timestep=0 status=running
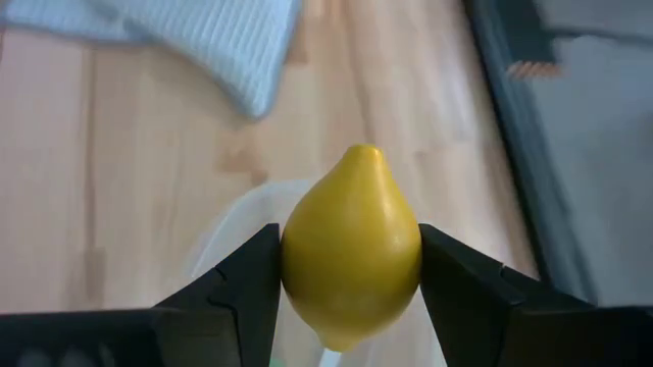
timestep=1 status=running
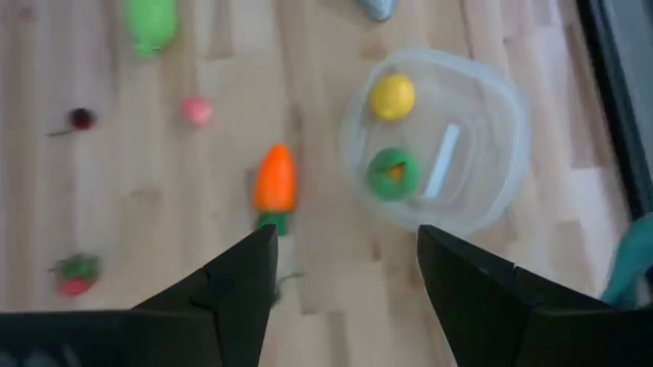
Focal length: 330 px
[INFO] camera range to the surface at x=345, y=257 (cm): 34.2
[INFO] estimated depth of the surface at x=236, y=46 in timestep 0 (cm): 25.3
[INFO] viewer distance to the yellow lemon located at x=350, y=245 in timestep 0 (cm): 8.3
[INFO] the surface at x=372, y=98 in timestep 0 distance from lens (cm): 30.0
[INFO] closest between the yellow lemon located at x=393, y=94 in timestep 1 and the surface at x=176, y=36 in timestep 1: yellow lemon located at x=393, y=94 in timestep 1
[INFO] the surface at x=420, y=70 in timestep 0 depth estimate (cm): 32.4
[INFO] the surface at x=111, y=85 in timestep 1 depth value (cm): 36.2
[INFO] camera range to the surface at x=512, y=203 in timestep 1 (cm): 35.4
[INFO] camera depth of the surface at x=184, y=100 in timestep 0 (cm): 25.3
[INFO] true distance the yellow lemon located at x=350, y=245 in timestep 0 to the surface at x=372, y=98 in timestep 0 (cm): 23.8
